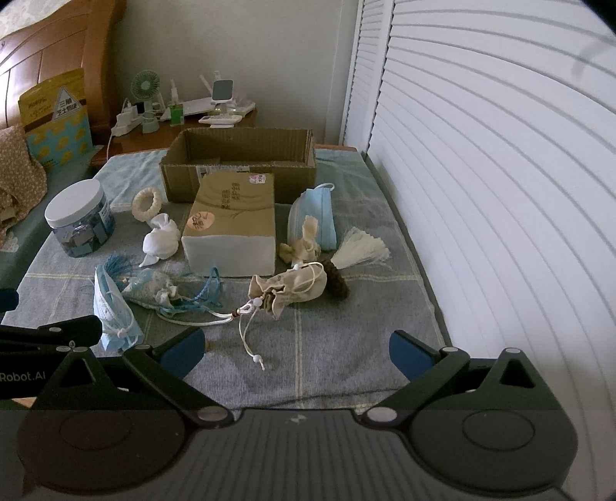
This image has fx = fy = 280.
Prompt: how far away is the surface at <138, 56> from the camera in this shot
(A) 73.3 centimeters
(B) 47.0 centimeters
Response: A

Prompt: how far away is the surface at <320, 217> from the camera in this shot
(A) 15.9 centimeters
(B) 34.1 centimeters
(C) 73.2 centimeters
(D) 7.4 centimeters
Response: B

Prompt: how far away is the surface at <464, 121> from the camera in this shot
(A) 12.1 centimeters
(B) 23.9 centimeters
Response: B

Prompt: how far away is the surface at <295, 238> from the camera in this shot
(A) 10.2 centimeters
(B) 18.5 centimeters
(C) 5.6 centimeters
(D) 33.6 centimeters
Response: D

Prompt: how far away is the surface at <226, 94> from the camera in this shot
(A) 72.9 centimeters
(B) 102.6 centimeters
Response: A

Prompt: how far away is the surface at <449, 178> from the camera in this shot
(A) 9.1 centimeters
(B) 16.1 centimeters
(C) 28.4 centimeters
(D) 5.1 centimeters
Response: C

